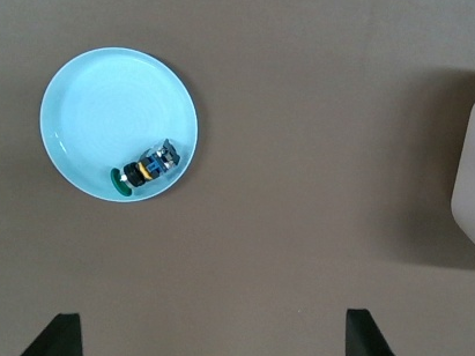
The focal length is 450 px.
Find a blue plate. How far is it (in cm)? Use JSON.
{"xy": [114, 102], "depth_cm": 53.8}
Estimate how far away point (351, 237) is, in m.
0.583
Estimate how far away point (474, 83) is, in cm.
53.4
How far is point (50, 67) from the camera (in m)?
0.529
